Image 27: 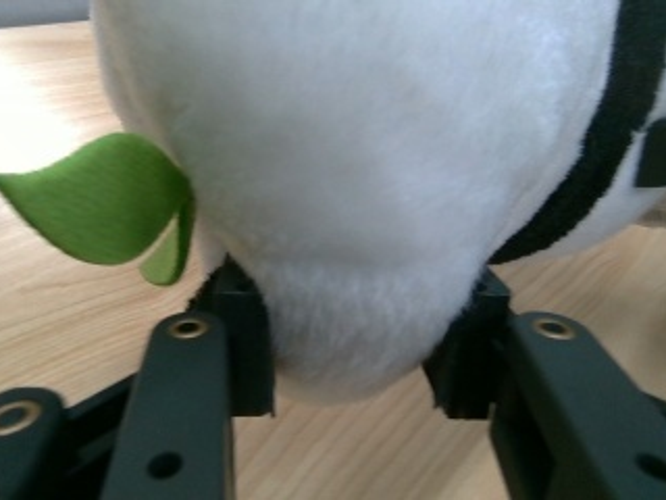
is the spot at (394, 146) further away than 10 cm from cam no
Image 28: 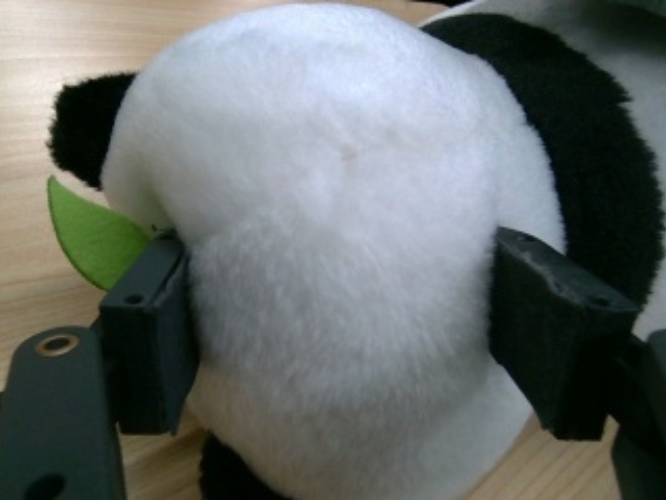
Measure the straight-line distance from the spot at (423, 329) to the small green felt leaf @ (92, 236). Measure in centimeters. 7.7 cm
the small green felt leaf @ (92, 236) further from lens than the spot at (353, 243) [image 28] yes
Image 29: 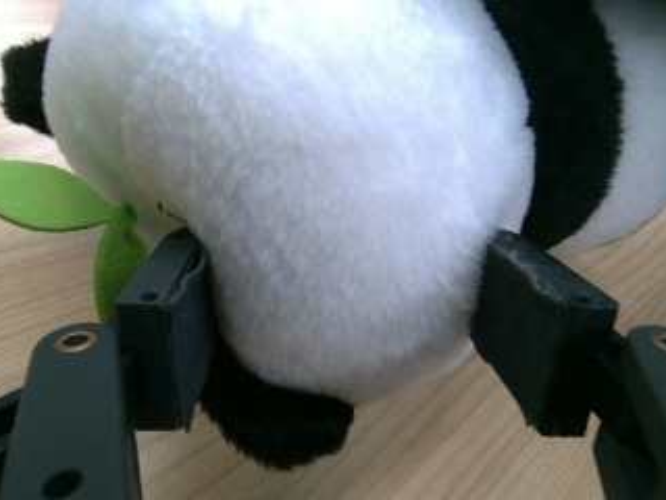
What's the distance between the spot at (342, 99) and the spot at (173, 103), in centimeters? 2.9 cm
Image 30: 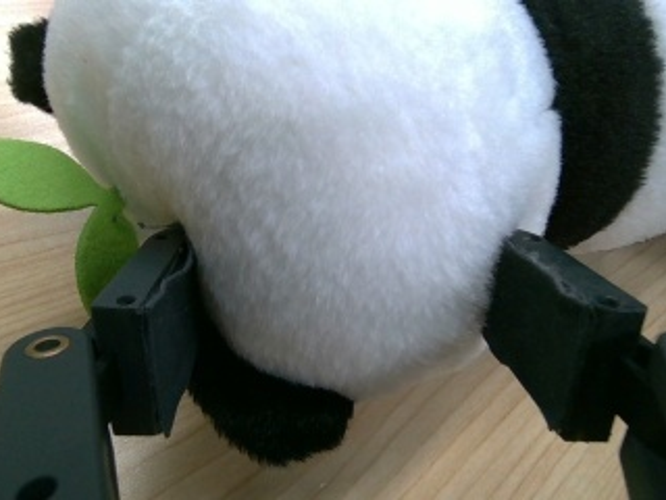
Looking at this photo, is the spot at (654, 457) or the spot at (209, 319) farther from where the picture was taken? the spot at (209, 319)
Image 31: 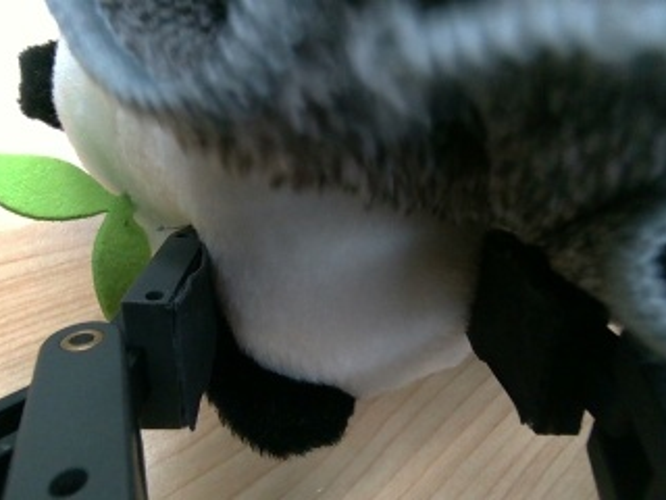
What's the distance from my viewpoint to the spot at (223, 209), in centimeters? 9.3 cm
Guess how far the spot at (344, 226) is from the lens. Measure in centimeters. 8.9 cm
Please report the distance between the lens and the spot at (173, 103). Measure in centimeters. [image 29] 7.7 cm
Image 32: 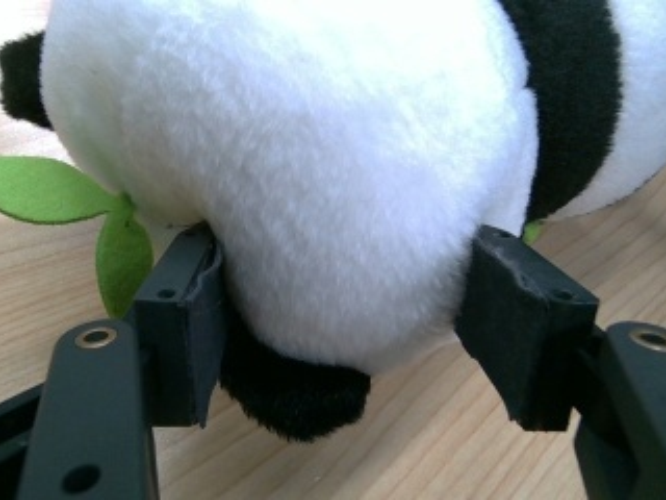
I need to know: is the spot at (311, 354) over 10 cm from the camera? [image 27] no
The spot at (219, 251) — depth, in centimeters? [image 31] 8.6 cm
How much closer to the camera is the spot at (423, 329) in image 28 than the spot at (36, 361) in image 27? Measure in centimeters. 7.7 cm
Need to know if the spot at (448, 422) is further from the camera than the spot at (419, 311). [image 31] yes
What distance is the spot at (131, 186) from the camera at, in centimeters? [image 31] 10.4 cm
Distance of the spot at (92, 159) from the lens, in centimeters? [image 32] 9.7 cm
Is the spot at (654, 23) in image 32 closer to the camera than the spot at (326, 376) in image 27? no
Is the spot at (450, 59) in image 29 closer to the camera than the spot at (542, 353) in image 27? no
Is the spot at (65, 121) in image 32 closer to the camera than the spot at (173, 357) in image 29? no
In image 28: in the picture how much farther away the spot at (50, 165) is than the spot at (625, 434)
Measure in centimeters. 11.1 cm
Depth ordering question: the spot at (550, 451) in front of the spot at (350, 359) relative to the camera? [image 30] no
